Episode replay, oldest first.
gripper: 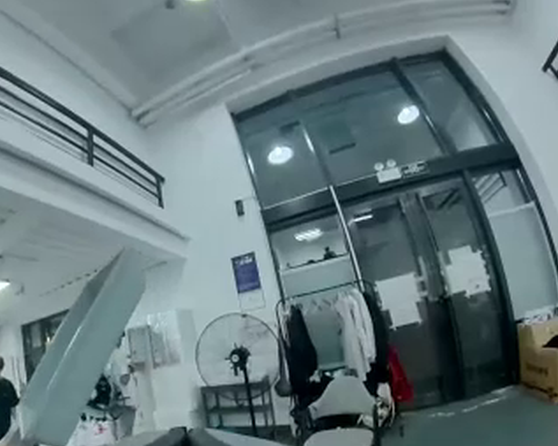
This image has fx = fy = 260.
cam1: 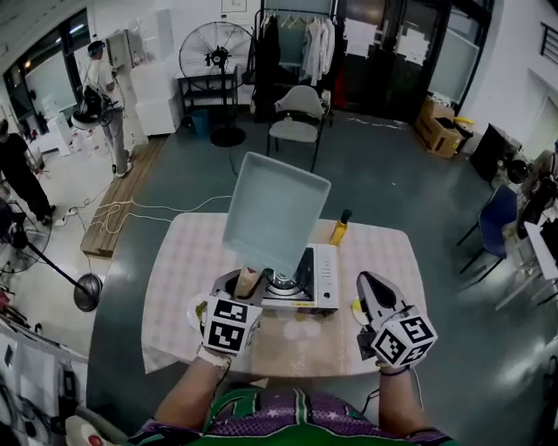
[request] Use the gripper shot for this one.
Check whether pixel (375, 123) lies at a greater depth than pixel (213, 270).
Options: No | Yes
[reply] Yes
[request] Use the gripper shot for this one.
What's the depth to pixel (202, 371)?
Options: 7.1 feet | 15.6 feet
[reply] 7.1 feet
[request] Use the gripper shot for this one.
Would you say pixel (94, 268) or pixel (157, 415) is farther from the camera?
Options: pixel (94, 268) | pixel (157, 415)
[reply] pixel (94, 268)
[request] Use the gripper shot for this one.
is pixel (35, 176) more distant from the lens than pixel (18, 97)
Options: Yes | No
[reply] No
